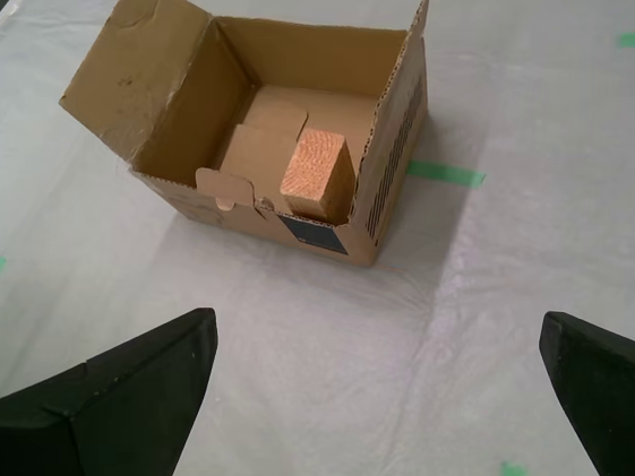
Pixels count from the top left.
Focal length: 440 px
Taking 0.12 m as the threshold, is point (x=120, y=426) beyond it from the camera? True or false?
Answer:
False
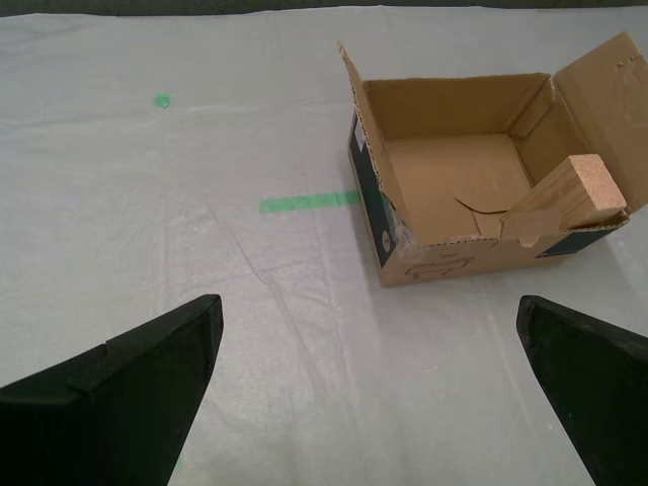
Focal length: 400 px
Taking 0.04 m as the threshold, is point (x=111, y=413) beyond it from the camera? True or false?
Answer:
True
